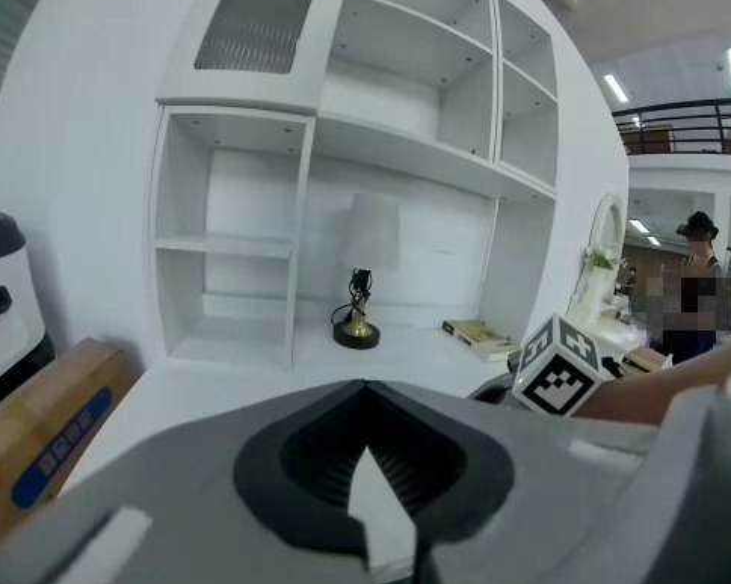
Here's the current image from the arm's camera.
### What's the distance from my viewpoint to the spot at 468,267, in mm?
805 mm

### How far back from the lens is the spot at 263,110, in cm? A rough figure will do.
30 cm

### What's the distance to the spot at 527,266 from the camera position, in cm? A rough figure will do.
64 cm

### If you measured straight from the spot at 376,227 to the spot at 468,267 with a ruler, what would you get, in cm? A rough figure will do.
48 cm

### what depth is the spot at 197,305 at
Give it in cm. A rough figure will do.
53 cm

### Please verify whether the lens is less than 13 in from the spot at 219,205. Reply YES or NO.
NO

